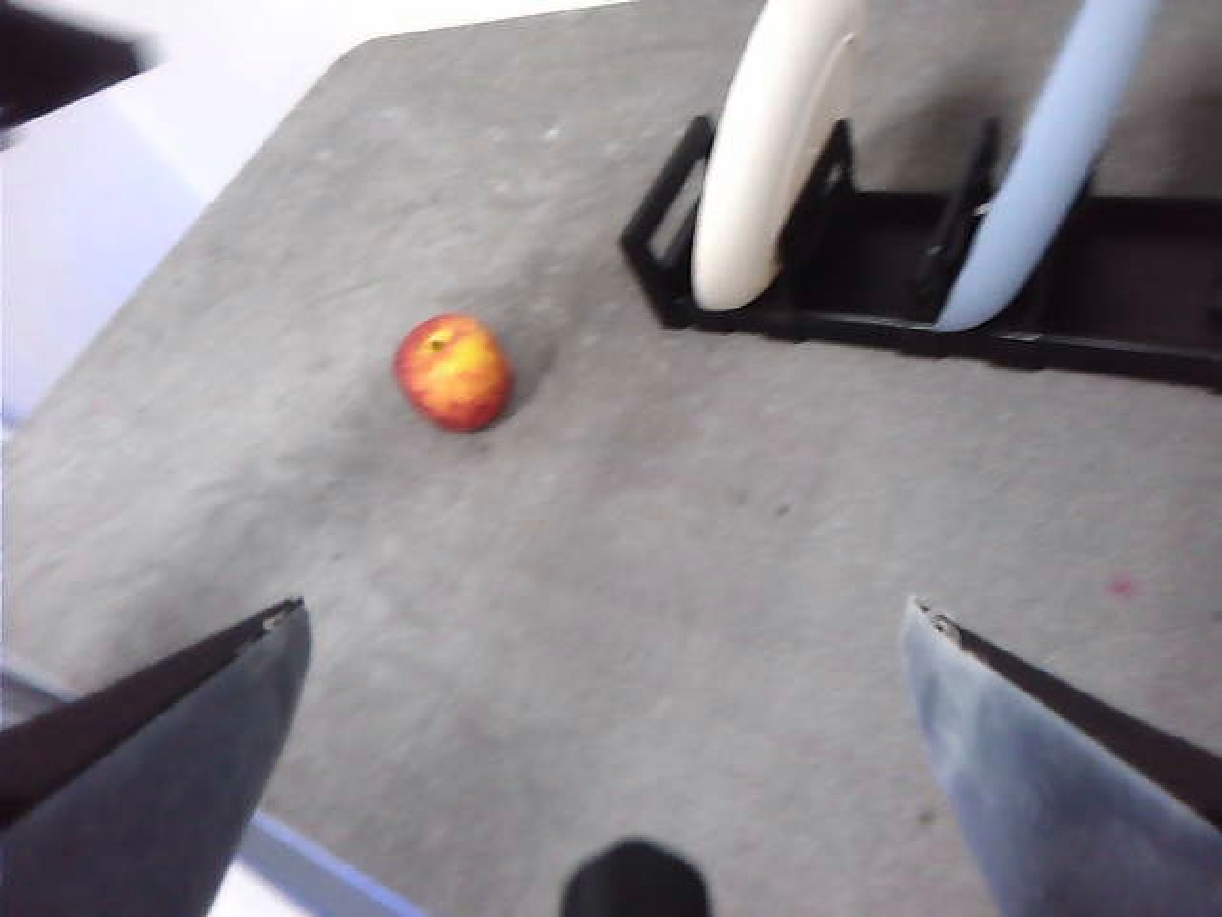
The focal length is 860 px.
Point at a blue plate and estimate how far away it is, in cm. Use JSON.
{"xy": [1041, 161], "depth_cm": 32.6}
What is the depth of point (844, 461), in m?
0.464
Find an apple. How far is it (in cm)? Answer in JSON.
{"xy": [455, 373], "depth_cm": 54.2}
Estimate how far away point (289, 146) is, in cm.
95.7
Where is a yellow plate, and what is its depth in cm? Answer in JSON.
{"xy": [774, 155], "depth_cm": 40.9}
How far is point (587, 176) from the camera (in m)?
0.705
